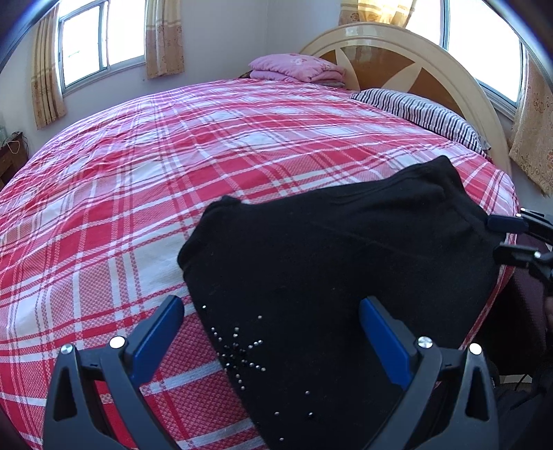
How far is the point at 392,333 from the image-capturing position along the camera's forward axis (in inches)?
2.83

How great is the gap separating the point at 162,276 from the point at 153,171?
16.7 centimetres

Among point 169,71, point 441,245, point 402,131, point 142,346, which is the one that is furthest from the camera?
point 169,71

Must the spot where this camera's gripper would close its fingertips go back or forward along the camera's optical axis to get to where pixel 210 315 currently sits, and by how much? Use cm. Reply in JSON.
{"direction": "back", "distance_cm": 2.7}

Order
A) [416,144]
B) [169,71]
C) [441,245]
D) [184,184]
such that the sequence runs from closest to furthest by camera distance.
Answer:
[441,245] → [184,184] → [416,144] → [169,71]

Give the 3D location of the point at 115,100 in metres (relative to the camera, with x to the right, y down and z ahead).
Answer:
(-1.491, -1.310, 1.310)

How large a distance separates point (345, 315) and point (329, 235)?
1.85 inches

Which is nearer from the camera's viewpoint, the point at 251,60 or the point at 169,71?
the point at 169,71

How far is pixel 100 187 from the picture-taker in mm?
209

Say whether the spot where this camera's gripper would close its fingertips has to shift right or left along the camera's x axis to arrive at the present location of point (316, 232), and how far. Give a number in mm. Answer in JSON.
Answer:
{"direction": "right", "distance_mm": 28}

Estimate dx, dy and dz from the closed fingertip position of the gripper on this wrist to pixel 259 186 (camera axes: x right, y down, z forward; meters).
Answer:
(-0.011, -0.085, 0.078)

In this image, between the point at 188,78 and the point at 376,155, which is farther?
the point at 188,78

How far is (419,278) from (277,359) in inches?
4.00

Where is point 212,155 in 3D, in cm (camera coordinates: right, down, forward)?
(-7.6, -10.8, 26.0)

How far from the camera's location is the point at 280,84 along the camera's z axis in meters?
0.855

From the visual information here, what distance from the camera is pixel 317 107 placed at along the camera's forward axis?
1.675 ft

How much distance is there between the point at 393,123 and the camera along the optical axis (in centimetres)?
50.8

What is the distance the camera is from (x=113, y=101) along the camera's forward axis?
1301mm

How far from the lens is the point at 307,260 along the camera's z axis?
4.50 inches

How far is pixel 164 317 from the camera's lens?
3.58 inches

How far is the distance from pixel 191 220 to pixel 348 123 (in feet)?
1.386

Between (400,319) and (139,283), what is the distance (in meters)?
0.174

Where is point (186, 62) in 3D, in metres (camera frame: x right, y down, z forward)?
(-0.811, -1.691, 1.422)

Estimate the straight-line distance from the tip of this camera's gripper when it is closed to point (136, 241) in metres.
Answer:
0.121

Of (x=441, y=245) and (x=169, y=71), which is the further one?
(x=169, y=71)

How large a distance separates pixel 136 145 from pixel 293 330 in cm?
38.4

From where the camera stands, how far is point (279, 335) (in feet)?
0.314
